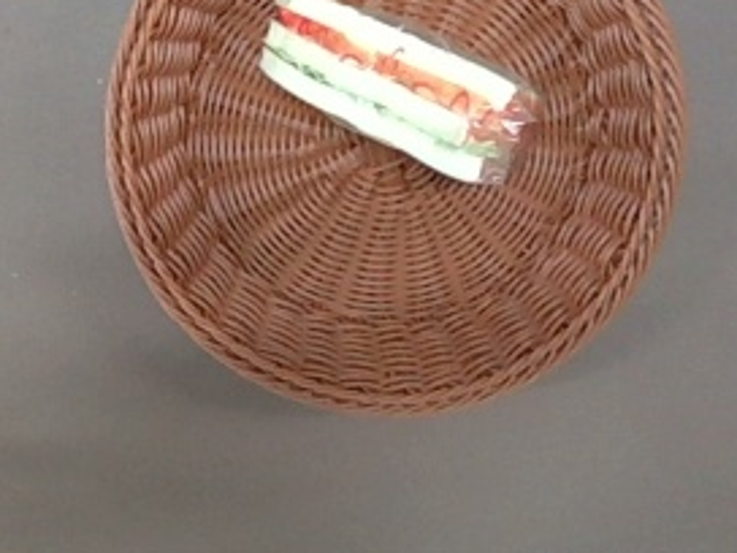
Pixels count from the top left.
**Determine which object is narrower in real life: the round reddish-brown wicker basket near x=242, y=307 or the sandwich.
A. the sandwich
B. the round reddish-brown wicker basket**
A.

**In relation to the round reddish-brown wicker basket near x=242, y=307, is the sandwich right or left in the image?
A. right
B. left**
A.

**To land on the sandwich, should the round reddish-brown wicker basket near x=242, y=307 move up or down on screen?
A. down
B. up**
B.

